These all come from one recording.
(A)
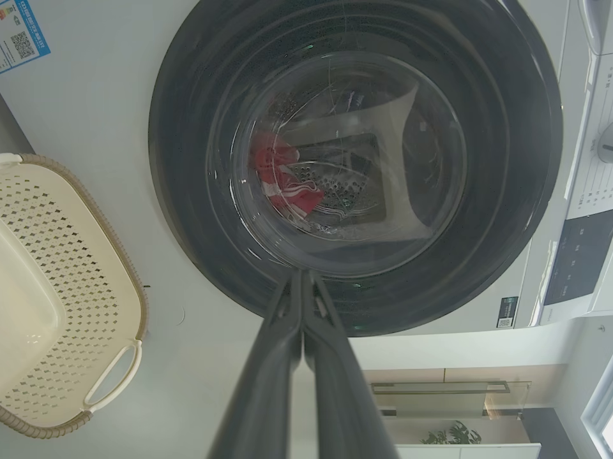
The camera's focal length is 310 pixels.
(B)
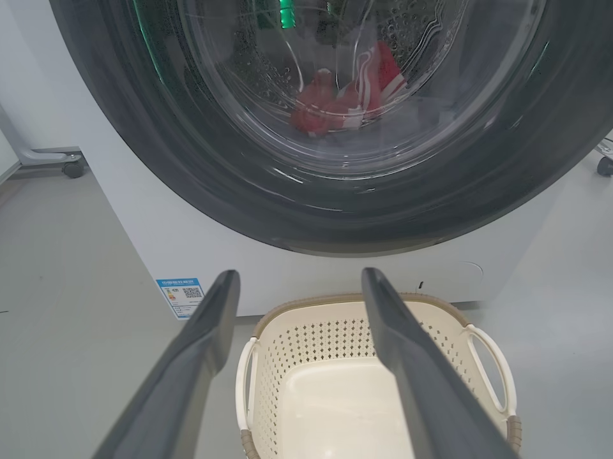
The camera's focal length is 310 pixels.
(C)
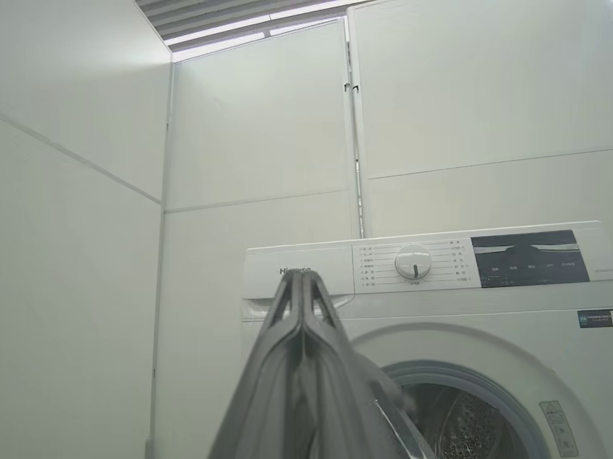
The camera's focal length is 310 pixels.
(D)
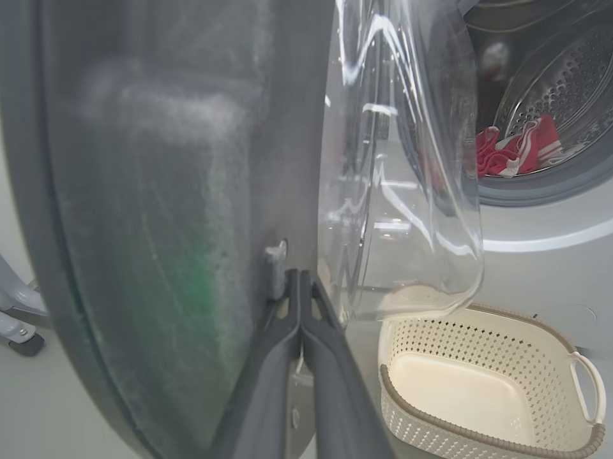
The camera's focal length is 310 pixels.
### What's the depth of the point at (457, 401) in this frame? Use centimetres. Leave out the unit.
50.8

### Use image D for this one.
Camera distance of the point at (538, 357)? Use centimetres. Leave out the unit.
47.5

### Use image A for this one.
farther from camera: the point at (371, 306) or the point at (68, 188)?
point at (371, 306)

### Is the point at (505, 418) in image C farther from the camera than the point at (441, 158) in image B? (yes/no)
Yes

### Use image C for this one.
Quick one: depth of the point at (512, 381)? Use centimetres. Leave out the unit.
42.3

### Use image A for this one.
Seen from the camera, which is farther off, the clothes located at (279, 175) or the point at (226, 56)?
clothes located at (279, 175)

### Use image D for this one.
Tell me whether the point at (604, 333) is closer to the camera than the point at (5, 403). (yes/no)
No

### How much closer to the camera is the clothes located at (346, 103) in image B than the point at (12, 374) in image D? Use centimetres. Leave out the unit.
6.7

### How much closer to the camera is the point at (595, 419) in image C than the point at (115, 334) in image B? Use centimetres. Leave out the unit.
10.3

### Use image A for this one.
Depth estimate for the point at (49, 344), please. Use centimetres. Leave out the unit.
39.1

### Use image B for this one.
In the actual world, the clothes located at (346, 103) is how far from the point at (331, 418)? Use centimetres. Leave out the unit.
40.8

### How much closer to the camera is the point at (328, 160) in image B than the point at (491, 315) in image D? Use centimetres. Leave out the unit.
14.5

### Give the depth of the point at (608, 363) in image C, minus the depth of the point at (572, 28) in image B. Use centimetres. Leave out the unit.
12.7

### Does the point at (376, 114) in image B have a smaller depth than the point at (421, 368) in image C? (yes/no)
Yes

